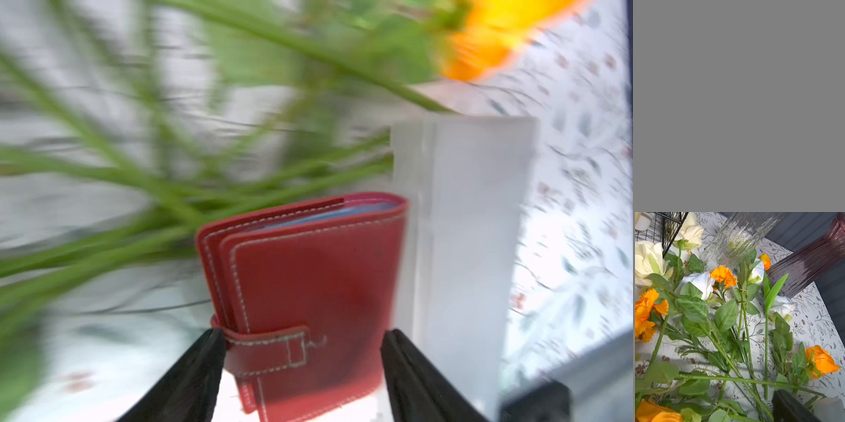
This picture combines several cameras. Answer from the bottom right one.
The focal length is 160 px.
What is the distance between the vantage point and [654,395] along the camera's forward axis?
0.20 metres

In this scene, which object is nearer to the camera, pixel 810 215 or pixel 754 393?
pixel 754 393

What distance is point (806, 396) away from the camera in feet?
1.37

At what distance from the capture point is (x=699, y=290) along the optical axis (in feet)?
0.85

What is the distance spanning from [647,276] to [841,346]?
2.164 feet

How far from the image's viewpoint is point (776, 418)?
103 millimetres

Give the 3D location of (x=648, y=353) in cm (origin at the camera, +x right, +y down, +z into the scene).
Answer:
(-13.3, 5.0, 21.4)

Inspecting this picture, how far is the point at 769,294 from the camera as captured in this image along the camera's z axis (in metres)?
0.41

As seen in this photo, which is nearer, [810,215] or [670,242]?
[670,242]

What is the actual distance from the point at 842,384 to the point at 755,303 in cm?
33.4

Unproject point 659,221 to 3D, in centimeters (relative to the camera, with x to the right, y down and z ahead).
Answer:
(-17.5, -19.8, 31.6)

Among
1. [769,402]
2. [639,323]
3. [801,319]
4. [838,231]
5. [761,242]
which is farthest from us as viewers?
[761,242]

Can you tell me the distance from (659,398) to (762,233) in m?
0.30

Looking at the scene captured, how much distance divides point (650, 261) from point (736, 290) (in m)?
0.20

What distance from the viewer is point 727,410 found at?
0.23 metres

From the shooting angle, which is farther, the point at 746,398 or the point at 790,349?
the point at 790,349

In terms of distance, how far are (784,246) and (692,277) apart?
602 millimetres

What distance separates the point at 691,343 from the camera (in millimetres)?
254

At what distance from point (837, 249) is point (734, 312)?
0.25 meters

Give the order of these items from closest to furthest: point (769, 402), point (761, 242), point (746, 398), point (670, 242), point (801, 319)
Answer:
point (670, 242), point (746, 398), point (769, 402), point (801, 319), point (761, 242)

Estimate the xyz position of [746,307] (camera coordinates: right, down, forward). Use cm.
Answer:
(1.1, -2.3, 39.9)

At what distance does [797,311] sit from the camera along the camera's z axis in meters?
0.56

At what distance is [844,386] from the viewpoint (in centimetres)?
55.5
